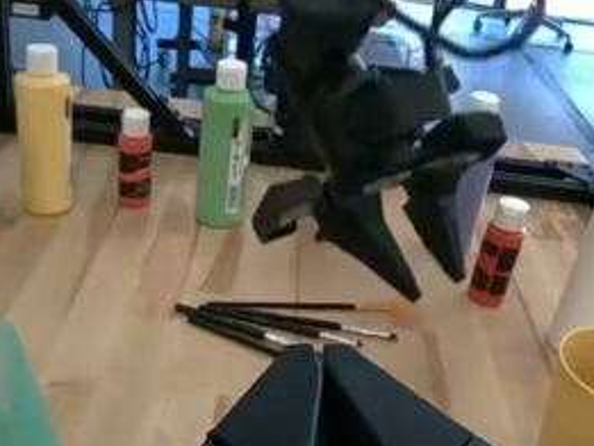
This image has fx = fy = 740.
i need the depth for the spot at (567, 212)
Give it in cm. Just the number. 88.4
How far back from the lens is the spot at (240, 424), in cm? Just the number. 7.7
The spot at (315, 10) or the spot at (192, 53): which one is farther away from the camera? spot at (192, 53)
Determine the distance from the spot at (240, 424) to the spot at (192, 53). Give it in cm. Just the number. 323.9
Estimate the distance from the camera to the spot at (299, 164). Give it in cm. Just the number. 90.5
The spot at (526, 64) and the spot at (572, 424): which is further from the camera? spot at (526, 64)
